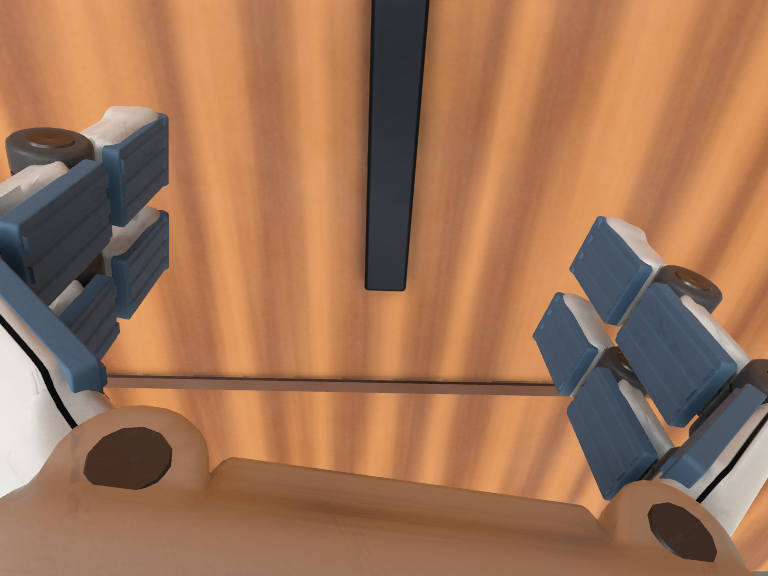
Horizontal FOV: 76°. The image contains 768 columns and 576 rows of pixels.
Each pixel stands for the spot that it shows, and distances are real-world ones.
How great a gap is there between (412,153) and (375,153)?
15mm

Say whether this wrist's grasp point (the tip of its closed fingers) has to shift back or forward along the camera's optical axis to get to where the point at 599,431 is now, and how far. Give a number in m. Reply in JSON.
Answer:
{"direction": "back", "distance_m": 0.024}

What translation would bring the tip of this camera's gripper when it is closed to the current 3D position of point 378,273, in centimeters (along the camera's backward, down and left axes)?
(-8.2, 0.7, 0.1)

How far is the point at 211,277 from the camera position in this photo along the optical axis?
0.240 meters

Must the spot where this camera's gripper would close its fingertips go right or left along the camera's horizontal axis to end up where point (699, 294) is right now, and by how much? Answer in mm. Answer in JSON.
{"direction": "right", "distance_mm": 75}

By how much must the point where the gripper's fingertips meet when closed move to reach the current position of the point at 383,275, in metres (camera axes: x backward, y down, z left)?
(-0.082, 0.008, -0.002)

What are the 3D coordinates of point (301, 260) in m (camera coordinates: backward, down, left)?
(-0.235, -0.013, 0.039)

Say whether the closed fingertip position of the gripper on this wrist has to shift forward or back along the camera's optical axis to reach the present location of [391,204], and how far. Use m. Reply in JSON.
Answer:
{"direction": "forward", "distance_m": 0.062}

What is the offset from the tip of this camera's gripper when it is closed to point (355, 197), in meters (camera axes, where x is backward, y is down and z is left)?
(-0.068, -0.025, 0.010)

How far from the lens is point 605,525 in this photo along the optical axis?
60 millimetres

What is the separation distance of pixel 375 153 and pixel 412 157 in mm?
15

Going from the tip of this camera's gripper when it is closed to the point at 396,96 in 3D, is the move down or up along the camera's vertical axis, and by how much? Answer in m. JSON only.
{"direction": "up", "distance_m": 0.057}

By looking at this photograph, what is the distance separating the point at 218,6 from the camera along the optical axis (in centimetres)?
17.4

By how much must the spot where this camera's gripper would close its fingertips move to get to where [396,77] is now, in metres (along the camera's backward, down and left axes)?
(-0.032, -0.063, -0.007)

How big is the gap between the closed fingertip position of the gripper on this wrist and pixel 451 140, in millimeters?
77

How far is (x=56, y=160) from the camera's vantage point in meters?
0.094

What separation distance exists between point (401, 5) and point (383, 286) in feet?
0.381

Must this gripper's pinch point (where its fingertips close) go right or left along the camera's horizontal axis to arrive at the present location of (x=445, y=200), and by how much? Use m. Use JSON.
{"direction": "right", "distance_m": 0.029}

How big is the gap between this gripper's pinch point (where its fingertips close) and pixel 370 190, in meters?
0.064

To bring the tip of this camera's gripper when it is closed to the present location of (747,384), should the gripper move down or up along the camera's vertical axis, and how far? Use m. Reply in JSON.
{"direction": "down", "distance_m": 0.032}
